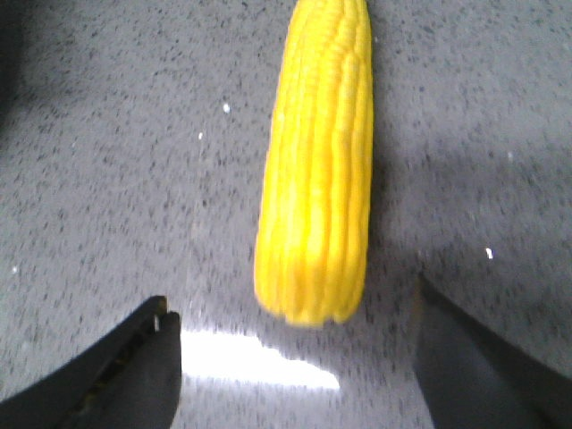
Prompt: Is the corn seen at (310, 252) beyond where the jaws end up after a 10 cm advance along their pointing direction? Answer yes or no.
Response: No

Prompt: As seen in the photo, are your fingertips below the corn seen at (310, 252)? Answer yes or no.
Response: Yes

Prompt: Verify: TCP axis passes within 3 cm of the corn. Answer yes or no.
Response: Yes

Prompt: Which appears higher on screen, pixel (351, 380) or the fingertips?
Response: The fingertips

